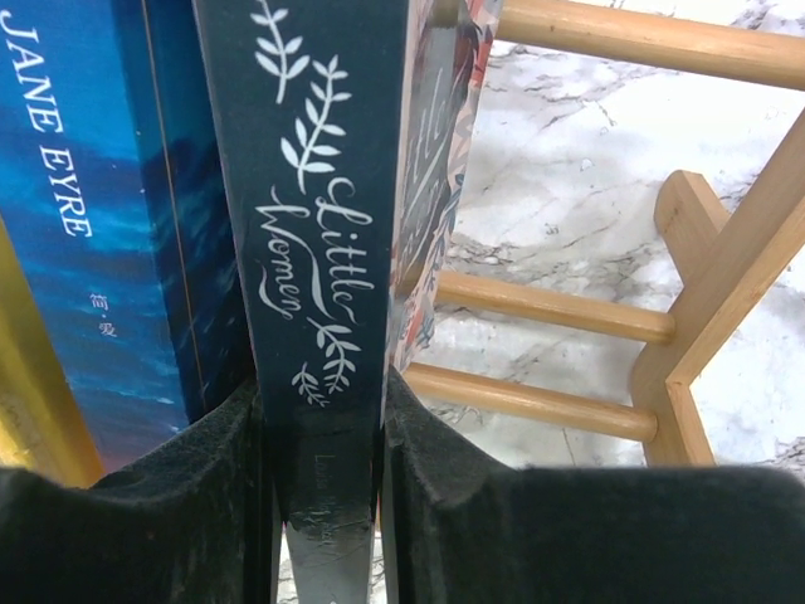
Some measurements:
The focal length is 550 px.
**If the blue book seen at (x=74, y=72) and the floral book seen at (x=345, y=112) traded places in a tray, with the blue book seen at (x=74, y=72) moving to where the floral book seen at (x=345, y=112) is, which way in the image would the blue book seen at (x=74, y=72) move, right or left?
(A) right (B) left**
A

**To make the blue book seen at (x=74, y=72) bump the floral book seen at (x=345, y=112) by a sideways shove, should the shove go rightward or leftward, as the camera sees it?
(A) rightward (B) leftward**
A

